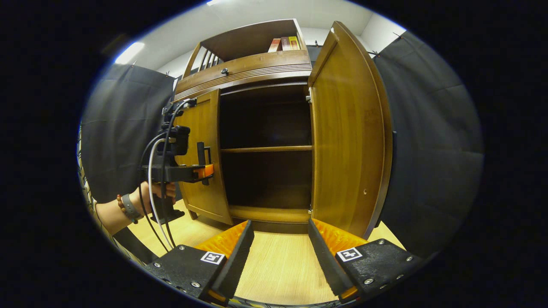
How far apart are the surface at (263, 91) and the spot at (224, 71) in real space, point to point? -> about 17.0 cm
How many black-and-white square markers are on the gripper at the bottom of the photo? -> Two.
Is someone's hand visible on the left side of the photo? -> Yes, it is.
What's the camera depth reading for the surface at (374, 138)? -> about 10.0 cm
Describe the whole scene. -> A round fisheye view shows a brown wooden cabinet with its right door swung open, revealing an empty interior with a shelf. On the left, a person's hand holds a black device with cables and an orange part near the other door, while the black and orange jaws of a gripper reach in from the bottom. Dark curtains or panels stand on both sides, and the floor is light-coloured.
